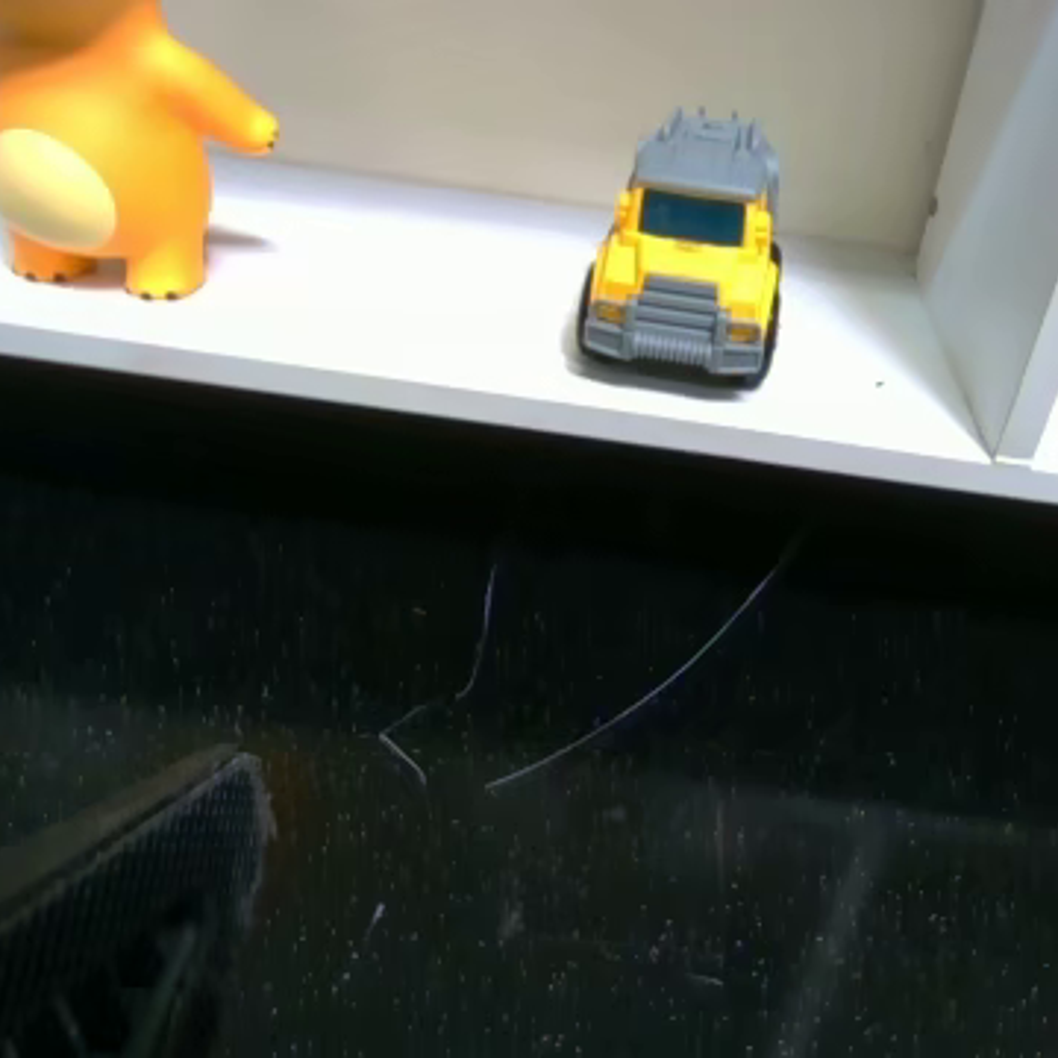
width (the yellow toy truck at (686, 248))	5.7 centimetres
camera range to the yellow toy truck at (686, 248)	30.4 centimetres
